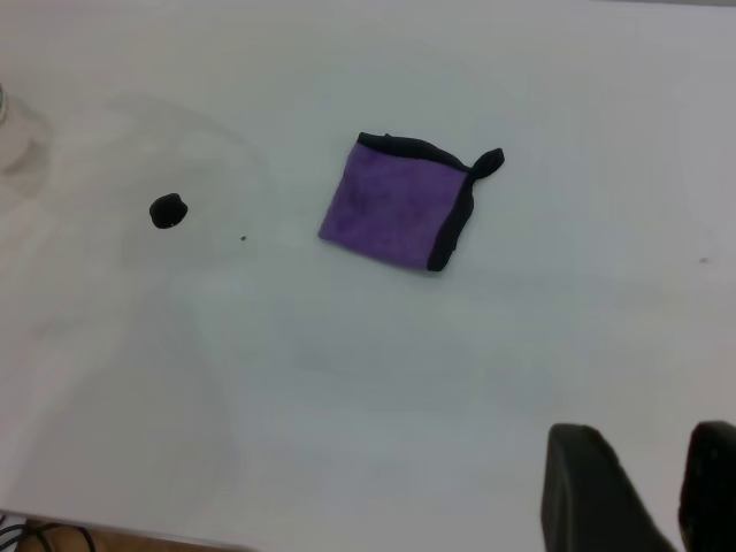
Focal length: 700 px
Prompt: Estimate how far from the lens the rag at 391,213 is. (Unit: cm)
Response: The rag at 391,213 sits about 58.9 cm away.

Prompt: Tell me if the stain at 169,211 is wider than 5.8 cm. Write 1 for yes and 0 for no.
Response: 0

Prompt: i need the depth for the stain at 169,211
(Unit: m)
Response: Looks like 0.610 m.

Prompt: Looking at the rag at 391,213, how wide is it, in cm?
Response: I'd put it at 11.9 cm.

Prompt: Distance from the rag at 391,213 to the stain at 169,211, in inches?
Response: 7.6 in

